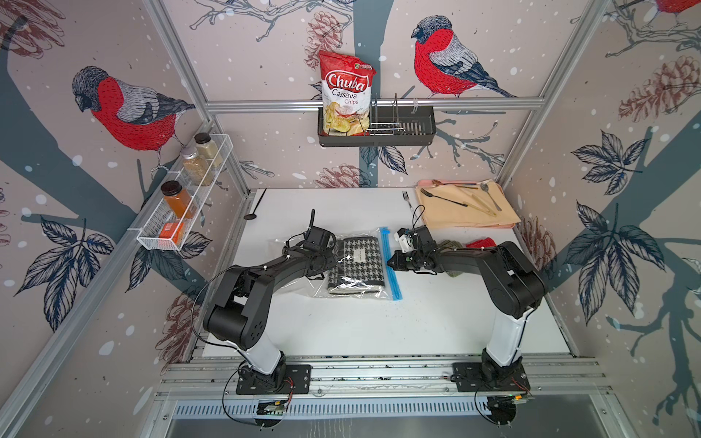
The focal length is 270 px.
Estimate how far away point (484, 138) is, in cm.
112.0
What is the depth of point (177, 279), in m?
0.830
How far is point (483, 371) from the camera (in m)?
0.677
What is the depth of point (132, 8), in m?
0.694
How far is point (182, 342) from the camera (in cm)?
83.6
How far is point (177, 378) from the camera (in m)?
0.767
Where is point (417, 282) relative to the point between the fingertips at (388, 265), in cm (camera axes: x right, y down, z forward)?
9.3, 4.9, -5.5
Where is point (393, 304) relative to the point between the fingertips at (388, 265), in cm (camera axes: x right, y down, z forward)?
0.4, 11.1, -10.1
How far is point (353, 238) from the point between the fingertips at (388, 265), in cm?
16.5
